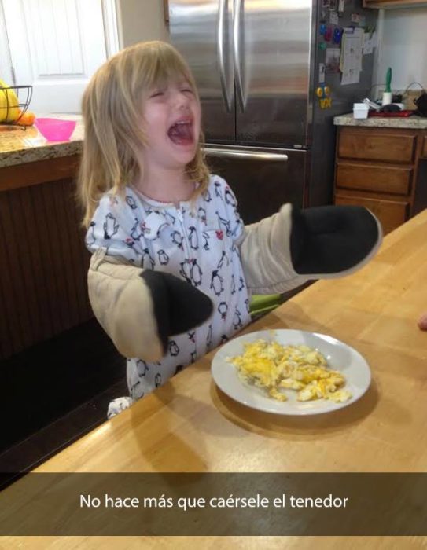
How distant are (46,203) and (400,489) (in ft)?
5.51

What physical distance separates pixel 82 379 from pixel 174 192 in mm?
1206

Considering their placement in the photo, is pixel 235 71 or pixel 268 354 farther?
pixel 235 71

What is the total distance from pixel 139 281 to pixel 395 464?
1.15 ft

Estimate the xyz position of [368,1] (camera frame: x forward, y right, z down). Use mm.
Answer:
(2748, 845, -1491)

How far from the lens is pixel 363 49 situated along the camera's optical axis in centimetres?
290

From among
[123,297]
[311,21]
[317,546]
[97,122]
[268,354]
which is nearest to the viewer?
[317,546]

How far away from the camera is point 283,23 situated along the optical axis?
2531 millimetres

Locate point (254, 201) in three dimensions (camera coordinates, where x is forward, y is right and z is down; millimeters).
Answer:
(2984, 242, -436)

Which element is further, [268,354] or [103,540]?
[268,354]

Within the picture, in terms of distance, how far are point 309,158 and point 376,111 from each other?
0.47 meters

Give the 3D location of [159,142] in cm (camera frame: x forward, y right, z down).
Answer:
(89, -10, -23)

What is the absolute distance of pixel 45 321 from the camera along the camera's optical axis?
2.01m

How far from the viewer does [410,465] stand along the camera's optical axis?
55 centimetres

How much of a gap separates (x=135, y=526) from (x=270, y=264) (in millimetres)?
532

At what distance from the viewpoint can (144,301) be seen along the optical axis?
568 mm

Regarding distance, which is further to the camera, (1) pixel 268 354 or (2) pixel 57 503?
(1) pixel 268 354

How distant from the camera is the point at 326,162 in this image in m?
2.84

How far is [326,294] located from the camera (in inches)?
37.7

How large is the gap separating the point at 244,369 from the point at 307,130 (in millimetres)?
2168

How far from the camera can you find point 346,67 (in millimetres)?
2770

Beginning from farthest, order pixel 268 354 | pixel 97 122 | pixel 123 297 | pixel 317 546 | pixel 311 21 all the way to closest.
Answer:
pixel 311 21, pixel 97 122, pixel 268 354, pixel 123 297, pixel 317 546

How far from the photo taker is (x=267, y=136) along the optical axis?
9.15 feet
